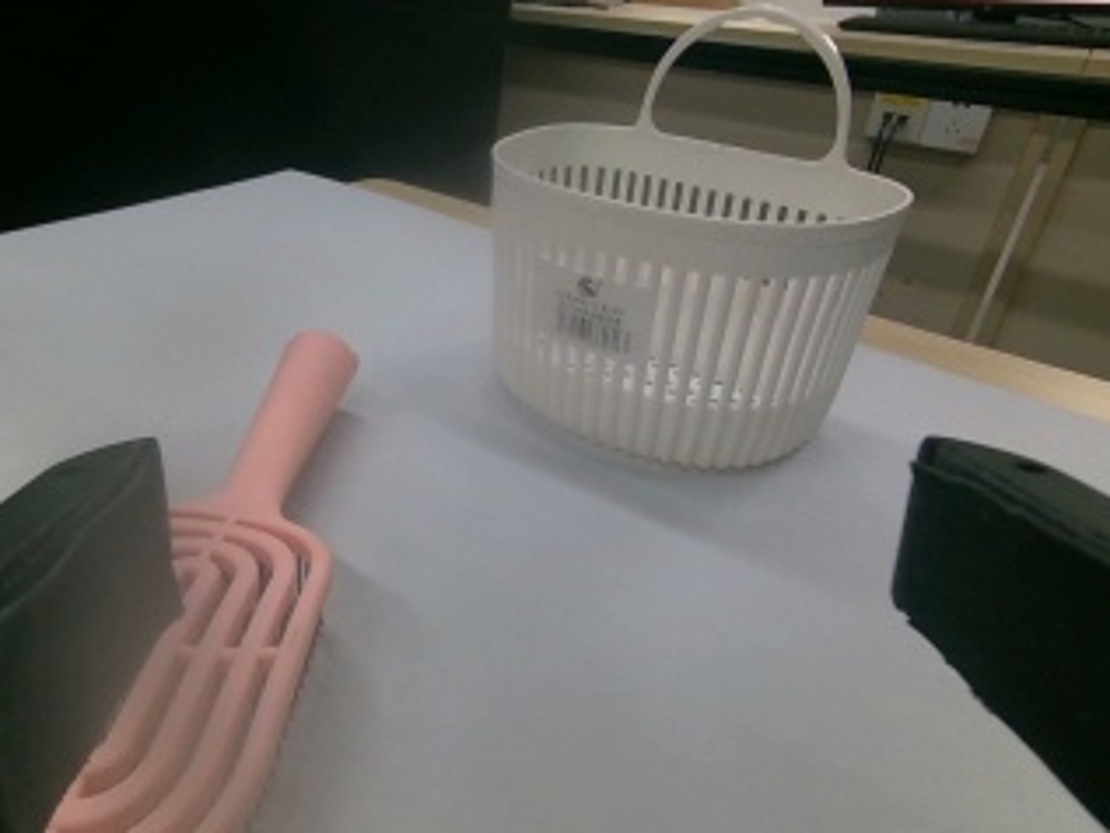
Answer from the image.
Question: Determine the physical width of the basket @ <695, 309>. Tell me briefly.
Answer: Best guess: 163 mm.

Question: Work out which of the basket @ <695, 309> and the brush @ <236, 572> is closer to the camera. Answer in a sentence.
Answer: The closer one is the brush.

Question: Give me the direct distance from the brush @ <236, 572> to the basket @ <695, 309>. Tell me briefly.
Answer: Just about 166 mm.

